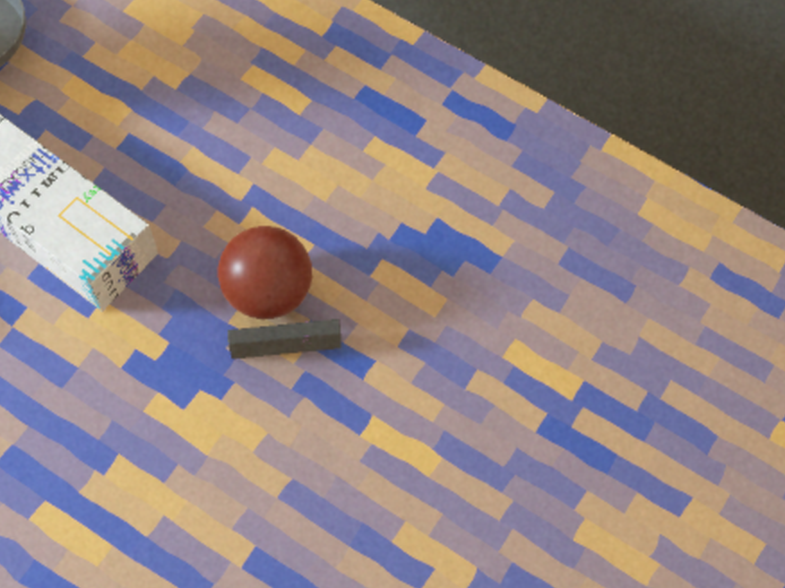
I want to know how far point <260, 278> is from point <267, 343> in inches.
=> roughly 2.0 inches
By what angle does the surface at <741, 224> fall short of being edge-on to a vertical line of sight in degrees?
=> roughly 90°
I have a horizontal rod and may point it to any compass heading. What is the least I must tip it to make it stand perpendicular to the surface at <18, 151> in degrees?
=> roughly 90°
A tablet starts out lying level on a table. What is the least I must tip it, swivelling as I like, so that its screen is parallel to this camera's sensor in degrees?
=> roughly 24°
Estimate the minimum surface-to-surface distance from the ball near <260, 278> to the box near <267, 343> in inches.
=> roughly 0.2 inches
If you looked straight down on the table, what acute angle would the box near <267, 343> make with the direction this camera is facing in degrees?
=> roughly 81°
